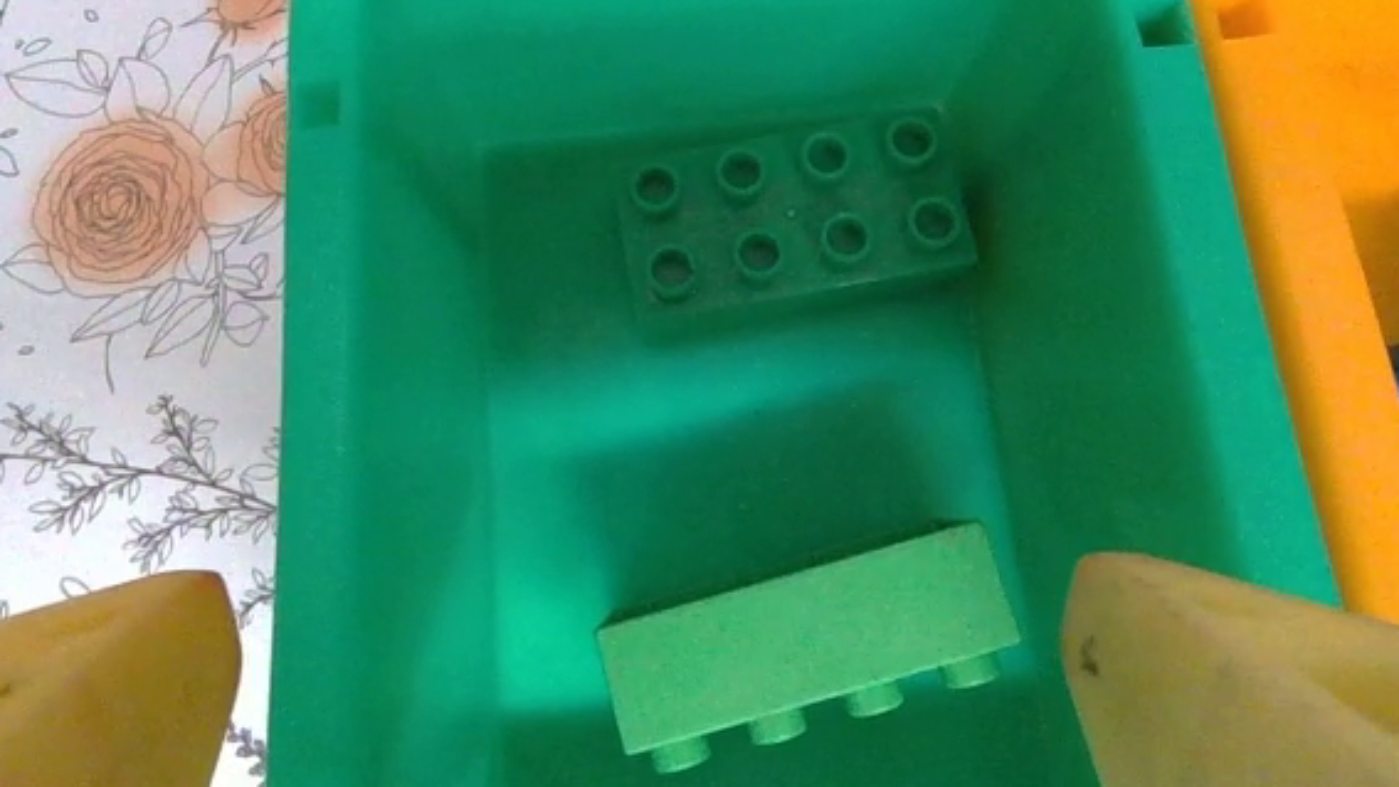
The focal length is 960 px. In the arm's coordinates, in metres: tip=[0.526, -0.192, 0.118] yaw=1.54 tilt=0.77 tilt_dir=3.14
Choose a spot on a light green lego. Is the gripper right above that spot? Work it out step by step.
Light green lego: at (800, 674)
Going straight down, the gripper lands at: (659, 599)
Gap right in the image ≈ 0.021 m
Gap up in the image ≈ -0.011 m
Image right, in the arm's axes = (cos(yaw), sin(yaw)) = (cos(1.54), sin(1.54)) = (0.031, 1.000)
Image up, in the arm's axes = (-sin(yaw), cos(yaw)) = (-1.000, 0.031)
Move = gap right × image right + gap up × image up = 0.021 × (0.031, 1.000) + (-0.011) × (-1.000, 0.031) = (0.012, 0.021) m
Target = tip + move = (0.526, -0.192) + (0.012, 0.021) = (0.538, -0.171) m
Distance to move = √(0.012² + 0.021²) = 0.024 m
Lined up (within 0.02 m)? 0.024 ≥ 0.02, so no
